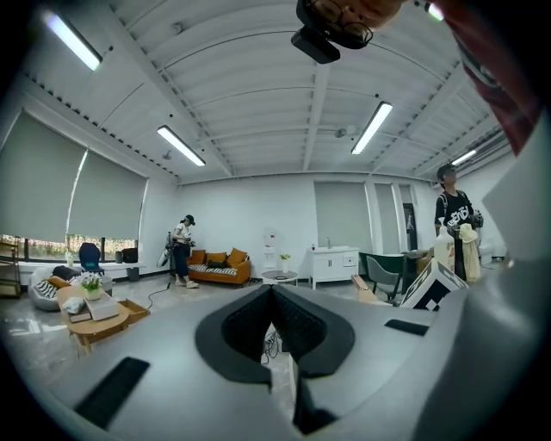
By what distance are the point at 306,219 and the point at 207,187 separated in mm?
2810

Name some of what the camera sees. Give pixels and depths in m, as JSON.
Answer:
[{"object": "person", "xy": [182, 251], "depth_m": 2.270}]

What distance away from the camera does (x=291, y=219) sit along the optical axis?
3.015 meters

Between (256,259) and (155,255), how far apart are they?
8.788ft

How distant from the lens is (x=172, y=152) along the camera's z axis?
7.386ft

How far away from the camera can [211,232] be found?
317.7 centimetres

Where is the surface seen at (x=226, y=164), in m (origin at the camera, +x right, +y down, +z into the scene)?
(-1.066, -1.333, 2.819)

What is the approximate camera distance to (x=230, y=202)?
3.236 meters

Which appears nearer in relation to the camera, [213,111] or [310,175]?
[213,111]

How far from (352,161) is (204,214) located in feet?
13.287

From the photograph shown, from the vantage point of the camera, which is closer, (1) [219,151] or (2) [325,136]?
(2) [325,136]

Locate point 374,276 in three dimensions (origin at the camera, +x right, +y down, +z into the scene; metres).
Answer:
(1.088, 0.603, 1.116)

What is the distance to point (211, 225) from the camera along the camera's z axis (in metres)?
3.201

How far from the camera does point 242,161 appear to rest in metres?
2.876

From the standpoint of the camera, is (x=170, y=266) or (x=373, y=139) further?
(x=170, y=266)

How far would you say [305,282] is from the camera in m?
2.771

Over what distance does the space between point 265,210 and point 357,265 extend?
2.391 m

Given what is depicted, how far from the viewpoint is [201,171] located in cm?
322.6
